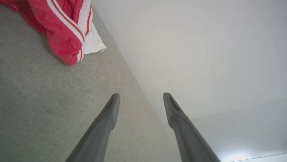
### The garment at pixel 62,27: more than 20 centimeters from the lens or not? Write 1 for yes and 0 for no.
0

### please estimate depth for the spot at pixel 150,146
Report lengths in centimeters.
about 32.9 centimeters

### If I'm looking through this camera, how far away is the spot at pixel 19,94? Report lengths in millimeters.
about 113 millimeters

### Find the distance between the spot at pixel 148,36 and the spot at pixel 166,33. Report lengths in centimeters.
about 7.9 centimeters

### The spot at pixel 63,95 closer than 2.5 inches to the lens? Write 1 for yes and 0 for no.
0

